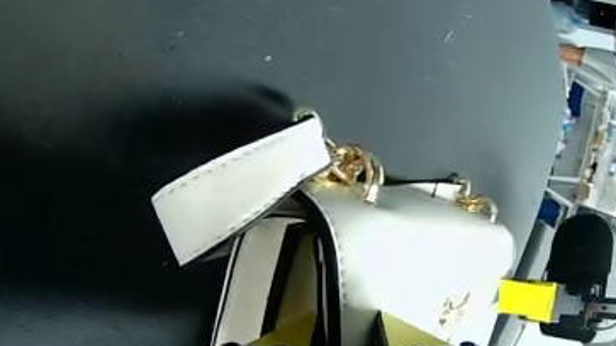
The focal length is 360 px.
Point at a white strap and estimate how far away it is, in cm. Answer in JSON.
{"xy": [207, 204], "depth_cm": 8.5}
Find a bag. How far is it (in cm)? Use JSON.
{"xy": [336, 243], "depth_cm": 10.0}
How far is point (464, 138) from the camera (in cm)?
24.2
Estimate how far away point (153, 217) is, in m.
0.093
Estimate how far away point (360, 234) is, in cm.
10.7
